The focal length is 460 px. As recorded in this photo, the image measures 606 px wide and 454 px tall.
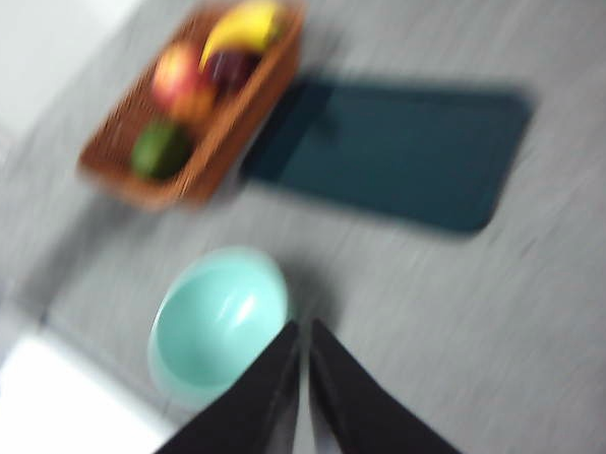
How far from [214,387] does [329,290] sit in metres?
0.121

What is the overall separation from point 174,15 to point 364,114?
0.457 metres

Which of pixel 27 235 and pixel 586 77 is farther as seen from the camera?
pixel 27 235

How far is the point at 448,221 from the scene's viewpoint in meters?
0.376

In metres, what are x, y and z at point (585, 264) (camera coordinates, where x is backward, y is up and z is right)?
(-0.325, -0.026, 0.198)

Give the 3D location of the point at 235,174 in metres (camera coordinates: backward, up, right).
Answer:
(-0.514, 0.060, -0.076)

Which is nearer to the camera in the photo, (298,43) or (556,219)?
(556,219)

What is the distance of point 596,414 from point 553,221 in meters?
0.137

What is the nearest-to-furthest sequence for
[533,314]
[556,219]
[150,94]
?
[533,314] < [556,219] < [150,94]

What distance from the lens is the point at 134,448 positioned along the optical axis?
39.6cm

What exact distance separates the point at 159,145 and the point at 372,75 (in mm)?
247

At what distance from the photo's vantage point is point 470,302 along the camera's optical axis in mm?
344

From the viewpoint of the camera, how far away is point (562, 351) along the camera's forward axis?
0.999ft

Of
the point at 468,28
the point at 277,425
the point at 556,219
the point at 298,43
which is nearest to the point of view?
the point at 277,425

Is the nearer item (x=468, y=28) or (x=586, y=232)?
(x=586, y=232)

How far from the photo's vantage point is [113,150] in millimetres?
566

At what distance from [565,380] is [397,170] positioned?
0.700 feet

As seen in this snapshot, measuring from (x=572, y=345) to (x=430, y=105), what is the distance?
0.812ft

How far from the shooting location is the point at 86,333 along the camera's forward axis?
48.5 centimetres

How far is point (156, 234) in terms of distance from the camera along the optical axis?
1.698ft

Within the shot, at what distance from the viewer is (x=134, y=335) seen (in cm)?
45.8

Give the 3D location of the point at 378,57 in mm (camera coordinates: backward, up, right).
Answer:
(-510, 189, 84)

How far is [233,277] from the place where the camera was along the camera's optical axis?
404 millimetres
